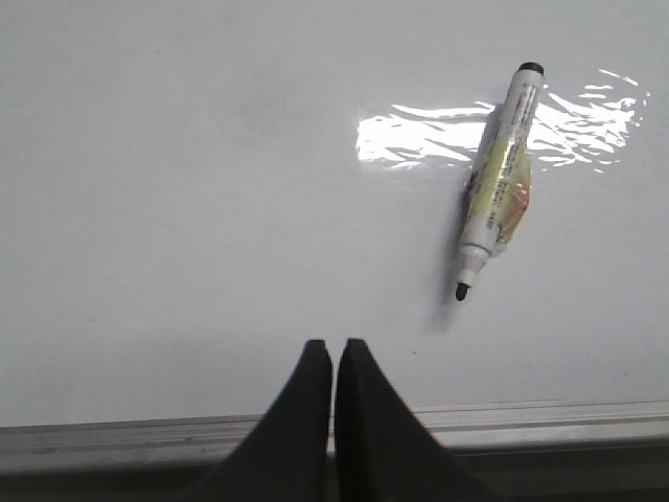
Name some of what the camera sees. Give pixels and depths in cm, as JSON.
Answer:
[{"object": "marker", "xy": [498, 182], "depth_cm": 24.2}]

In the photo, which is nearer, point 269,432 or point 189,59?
point 269,432

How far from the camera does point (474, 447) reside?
0.228 metres

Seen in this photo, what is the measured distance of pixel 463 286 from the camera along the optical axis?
0.231 m

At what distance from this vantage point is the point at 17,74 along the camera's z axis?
280 mm

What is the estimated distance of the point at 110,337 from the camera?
0.794 feet

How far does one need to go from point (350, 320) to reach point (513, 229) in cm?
9.2

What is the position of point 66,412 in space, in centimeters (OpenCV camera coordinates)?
(-12.0, 8.1, 23.2)

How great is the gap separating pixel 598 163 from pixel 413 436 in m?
0.246

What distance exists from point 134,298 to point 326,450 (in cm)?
19.9

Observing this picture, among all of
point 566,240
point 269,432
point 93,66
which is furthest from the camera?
point 93,66

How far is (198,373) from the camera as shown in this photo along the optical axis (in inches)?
9.39

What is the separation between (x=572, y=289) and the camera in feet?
0.836

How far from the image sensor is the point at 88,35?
0.289 metres

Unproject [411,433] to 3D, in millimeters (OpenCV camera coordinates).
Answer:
(11, 30, 77)

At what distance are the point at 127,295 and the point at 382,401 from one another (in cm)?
19.4

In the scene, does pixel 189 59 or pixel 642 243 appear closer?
pixel 642 243

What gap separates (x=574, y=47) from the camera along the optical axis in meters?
0.296
